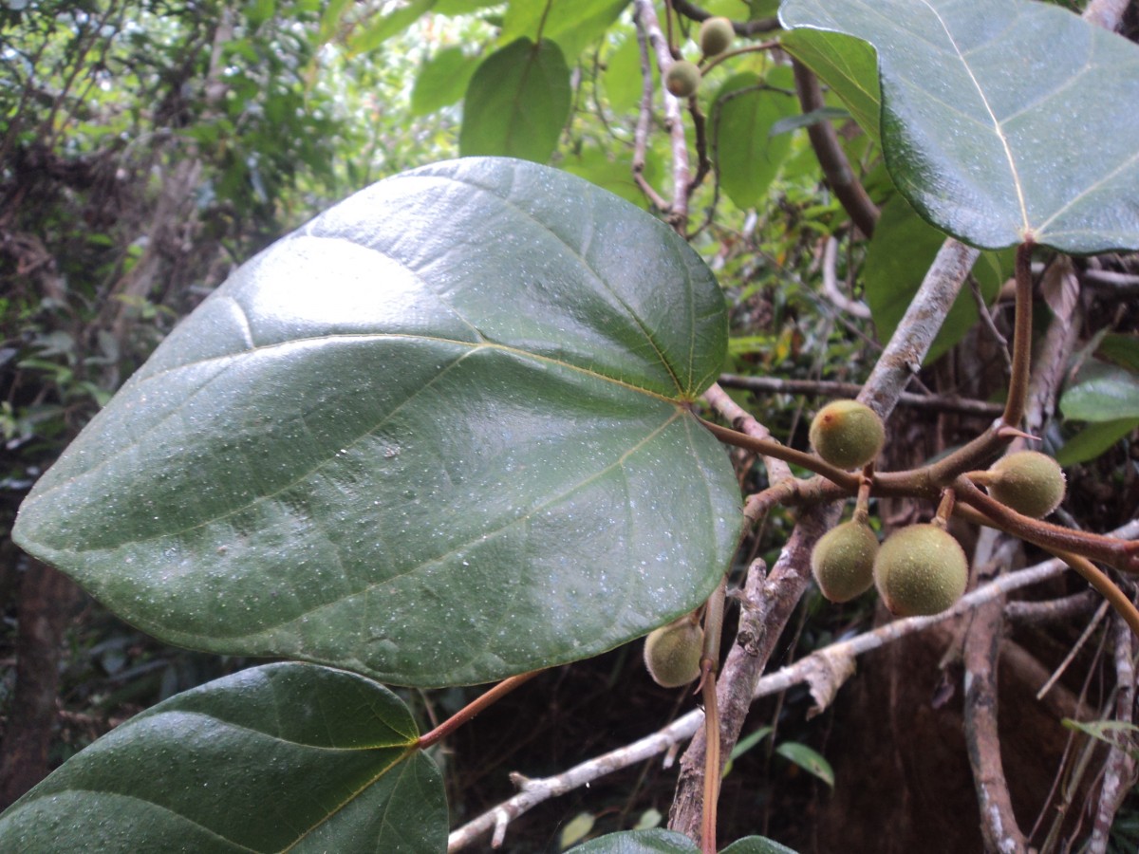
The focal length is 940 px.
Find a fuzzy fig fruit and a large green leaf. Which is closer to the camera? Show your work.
Fuzzy fig fruit: pixel (921, 570), depth ≈ 16.0 cm
Large green leaf: pixel (418, 437), depth ≈ 13.9 cm
Compare the depths: 13.9 < 16.0
Closer to the camera: large green leaf
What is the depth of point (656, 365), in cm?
17.1
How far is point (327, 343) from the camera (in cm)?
14.4
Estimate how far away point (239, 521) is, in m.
0.130
